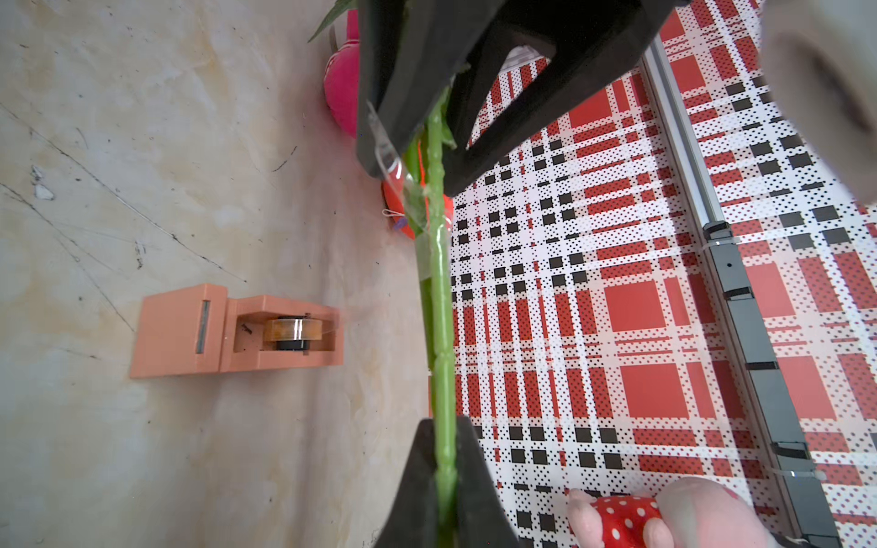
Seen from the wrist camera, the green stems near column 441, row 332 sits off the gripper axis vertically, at 3.9 cm up.
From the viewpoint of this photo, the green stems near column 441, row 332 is 7.9 cm away.
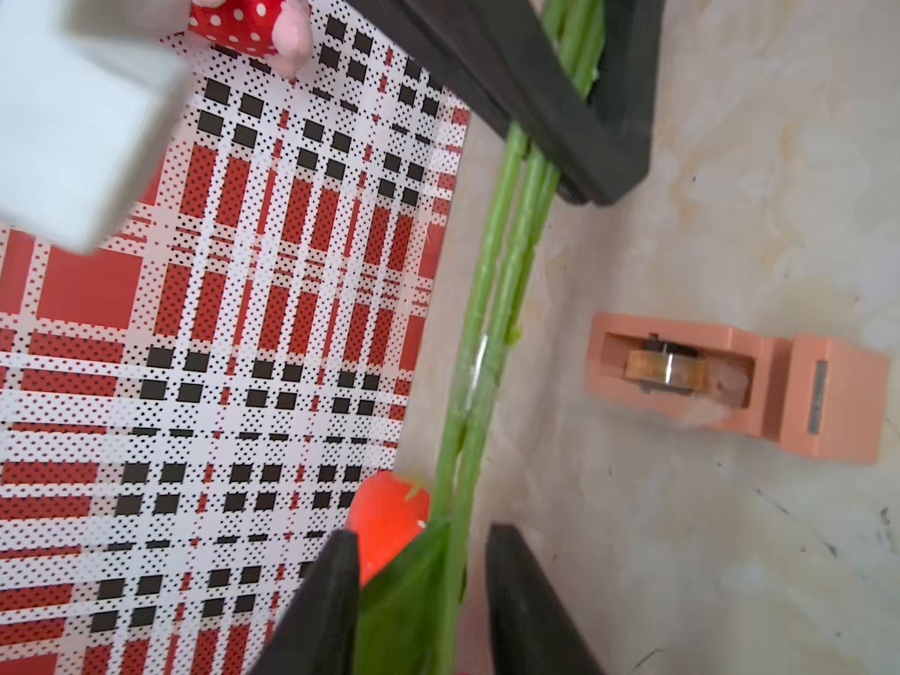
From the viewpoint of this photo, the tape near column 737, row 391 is 21.9 cm away.
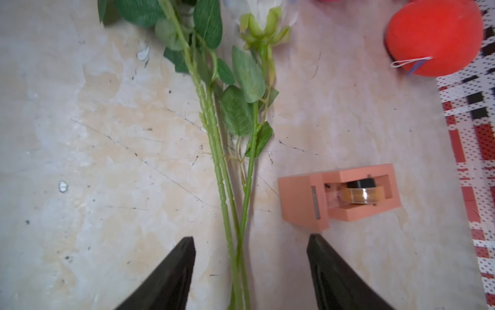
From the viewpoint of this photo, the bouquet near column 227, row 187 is 17.8 cm away.
